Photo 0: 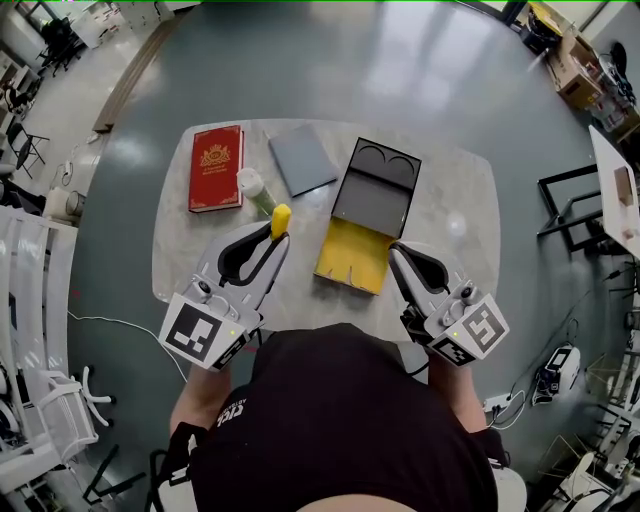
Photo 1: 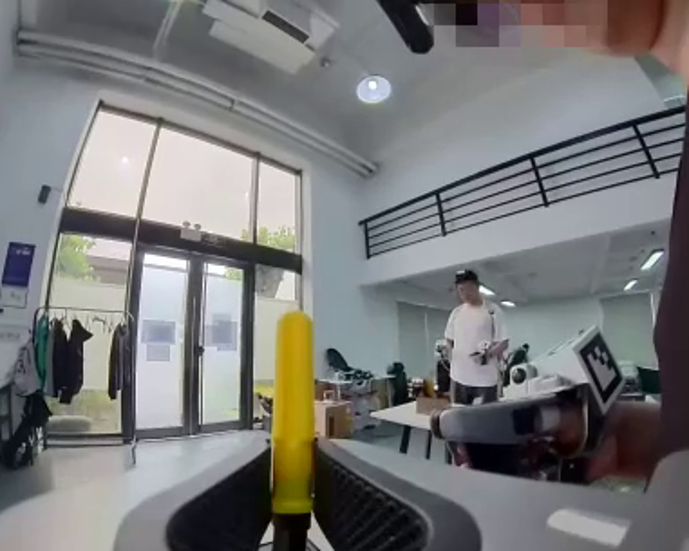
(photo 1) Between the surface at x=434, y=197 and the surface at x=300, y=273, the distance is 2.60 m.
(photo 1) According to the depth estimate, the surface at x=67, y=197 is 2.21 m from the camera.
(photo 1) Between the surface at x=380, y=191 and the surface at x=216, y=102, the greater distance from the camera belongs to the surface at x=380, y=191.
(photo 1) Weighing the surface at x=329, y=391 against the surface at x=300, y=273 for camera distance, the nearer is the surface at x=329, y=391.
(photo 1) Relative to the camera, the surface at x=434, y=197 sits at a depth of 4.60 m.
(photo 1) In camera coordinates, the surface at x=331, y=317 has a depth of 4.55 m.
